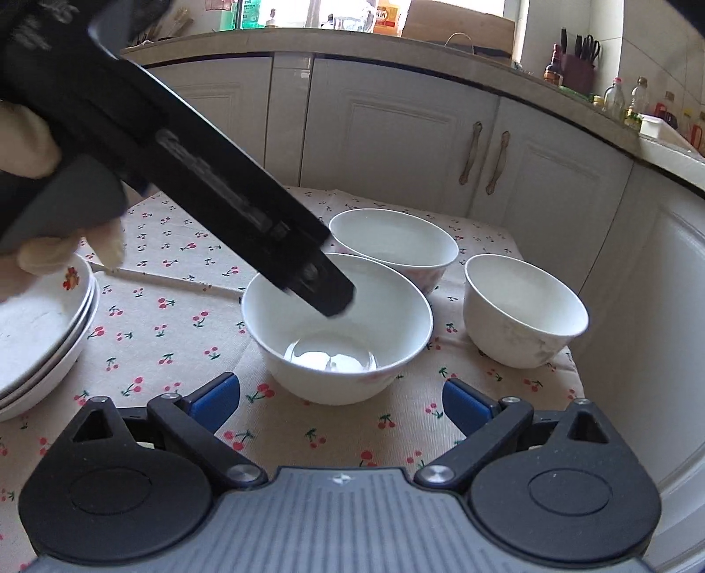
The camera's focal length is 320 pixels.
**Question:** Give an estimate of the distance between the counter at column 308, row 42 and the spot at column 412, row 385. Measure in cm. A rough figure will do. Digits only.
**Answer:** 62

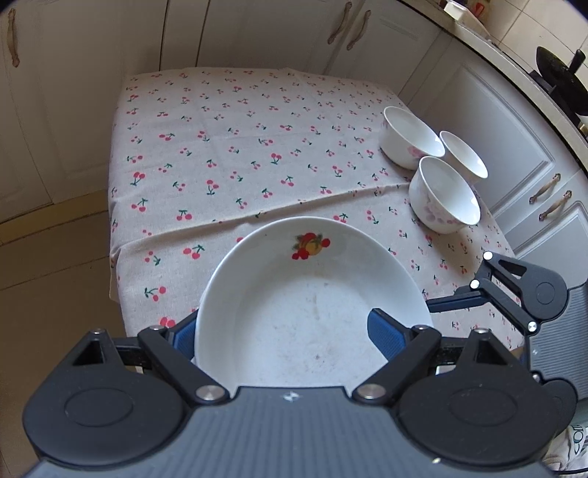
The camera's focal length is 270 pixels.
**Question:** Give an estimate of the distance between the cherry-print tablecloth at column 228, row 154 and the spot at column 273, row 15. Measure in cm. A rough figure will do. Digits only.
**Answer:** 47

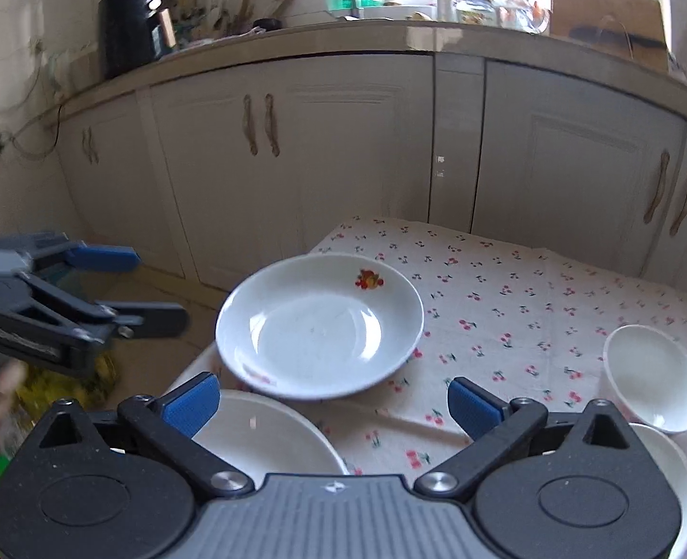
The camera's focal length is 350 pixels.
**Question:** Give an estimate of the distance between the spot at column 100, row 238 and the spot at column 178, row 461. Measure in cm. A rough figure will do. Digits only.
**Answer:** 171

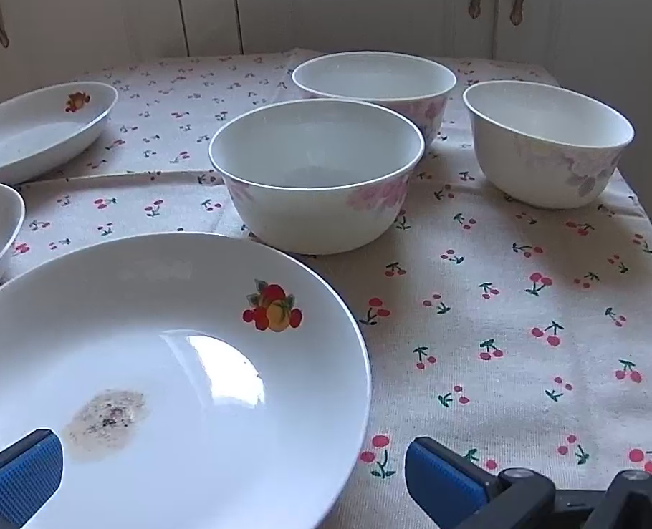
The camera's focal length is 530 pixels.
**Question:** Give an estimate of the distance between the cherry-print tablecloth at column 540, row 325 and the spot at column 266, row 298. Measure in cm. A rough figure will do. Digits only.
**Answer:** 13

